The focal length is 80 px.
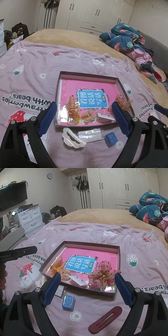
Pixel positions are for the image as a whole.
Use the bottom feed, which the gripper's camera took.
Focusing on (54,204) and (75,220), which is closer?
(75,220)

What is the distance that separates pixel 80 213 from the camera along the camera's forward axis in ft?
4.002

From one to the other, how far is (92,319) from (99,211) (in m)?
1.428

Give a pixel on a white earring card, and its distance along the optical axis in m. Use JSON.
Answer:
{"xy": [77, 279], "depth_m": 0.260}

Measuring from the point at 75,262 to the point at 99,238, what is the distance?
227 mm

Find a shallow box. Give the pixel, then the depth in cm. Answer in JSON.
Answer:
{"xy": [119, 257], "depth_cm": 31.1}

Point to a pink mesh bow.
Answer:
(103, 274)

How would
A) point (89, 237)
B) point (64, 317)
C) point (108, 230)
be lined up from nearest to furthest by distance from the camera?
point (64, 317), point (89, 237), point (108, 230)

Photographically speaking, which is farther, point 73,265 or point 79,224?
point 79,224

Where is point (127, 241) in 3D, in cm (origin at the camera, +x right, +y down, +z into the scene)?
(25.5, -6.6, 41.8)

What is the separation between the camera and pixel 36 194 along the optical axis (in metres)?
1.386

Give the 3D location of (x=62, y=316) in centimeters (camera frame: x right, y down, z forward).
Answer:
(-6.7, 19.2, 17.1)

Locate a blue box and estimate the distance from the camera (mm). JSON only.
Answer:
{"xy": [68, 301], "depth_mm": 196}

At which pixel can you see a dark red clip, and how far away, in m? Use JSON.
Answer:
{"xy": [105, 317], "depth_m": 0.155}

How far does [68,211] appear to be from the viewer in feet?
9.545

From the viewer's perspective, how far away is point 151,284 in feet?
0.640

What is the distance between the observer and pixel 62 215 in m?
2.102

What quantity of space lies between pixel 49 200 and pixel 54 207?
29.0 centimetres

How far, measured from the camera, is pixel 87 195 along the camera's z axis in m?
2.599

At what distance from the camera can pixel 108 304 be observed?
0.627 feet

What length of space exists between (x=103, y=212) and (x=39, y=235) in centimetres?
96.6

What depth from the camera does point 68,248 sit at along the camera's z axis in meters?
0.441

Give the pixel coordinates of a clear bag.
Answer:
[57,265]
